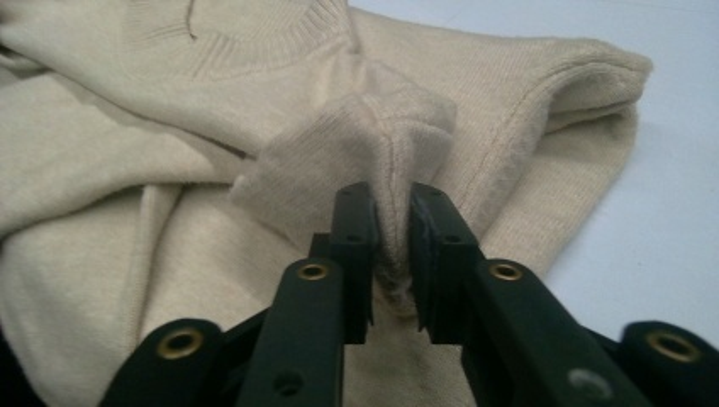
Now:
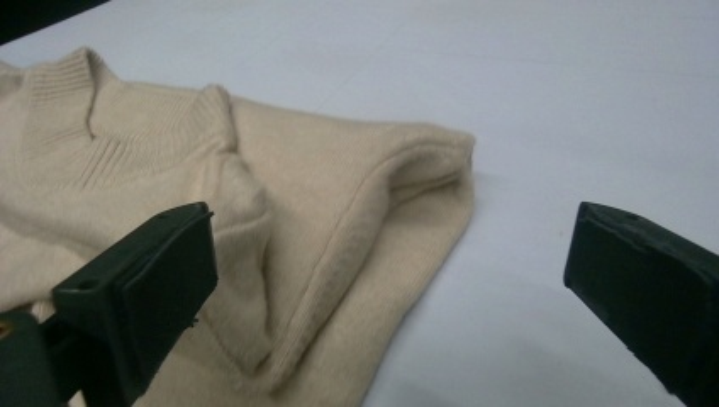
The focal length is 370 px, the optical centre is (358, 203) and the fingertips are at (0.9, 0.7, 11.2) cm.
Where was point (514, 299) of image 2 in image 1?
[691, 251]
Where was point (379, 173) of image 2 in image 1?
[547, 87]
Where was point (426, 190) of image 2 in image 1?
[572, 124]
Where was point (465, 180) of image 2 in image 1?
[629, 114]
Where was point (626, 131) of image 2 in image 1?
out of view
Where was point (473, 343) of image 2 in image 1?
[645, 290]
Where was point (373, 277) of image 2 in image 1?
[523, 205]
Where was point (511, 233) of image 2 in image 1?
[678, 181]
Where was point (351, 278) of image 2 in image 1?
[502, 203]
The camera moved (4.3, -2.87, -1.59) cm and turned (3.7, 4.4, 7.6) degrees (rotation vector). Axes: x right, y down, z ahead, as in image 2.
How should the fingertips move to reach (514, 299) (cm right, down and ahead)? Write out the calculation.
In image 1: (691, 251)
Lens distortion: small
Without the rotation = (691, 251) rotated by (-3.7, -4.4, -7.6) degrees = (649, 231)
Parallax in x = 649 − 514 = 135 px
Pixels from centre = 649 − 358 = 291 px
Depth = (focal length × move right − pixels from centre × move ahead) / parallax = (370 × 4.3 − 291 × (-1.59)) / 135 = (1591 − (-462.69)) / 135 = 2053.69 / 135 = 15.2 cm
Right of the camera = (x − centre x) × depth / focal length = (514 − 358) × 15.2 / 370 = 6.4 cm
Down from the camera = (y − centre y) × depth / focal length = (299 − 203) × 15.2 / 370 = 3.9 cm
From the fingertips = (right, down, depth) − fingertips = (6.4, 3.9, 15.2) − (0.9, 0.7, 11.2) = (5.5, 3.2, 4.0) cm
Is that point where the fingertips would close? no
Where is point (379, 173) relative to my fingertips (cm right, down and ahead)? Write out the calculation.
In image 1: (547, 87)
Lens distortion: small
Without the rotation = (547, 87) rotated by (-3.7, -4.4, -7.6) degrees = (495, 95)
Parallax in x = 495 − 379 = 116 px
Pixels from centre = 495 − 358 = 137 px
Depth = (focal length × move right − pixels from centre × move ahead) / parallax = (370 × 4.3 − 137 × (-1.59)) / 116 = (1591 − (-217.83)) / 116 = 1808.83 / 116 = 15.6 cm
Right of the camera = (x − centre x) × depth / focal length = (379 − 358) × 15.6 / 370 = 0.9 cm
Down from the camera = (y − centre y) × depth / focal length = (173 − 203) × 15.6 / 370 = -1.3 cm
From the fingertips = (right, down, depth) − fingertips = (0.9, -1.3, 15.6) − (0.9, 0.7, 11.2) = (0.0, -2.0, 4.4) cm
Is that point where the fingertips would close? no
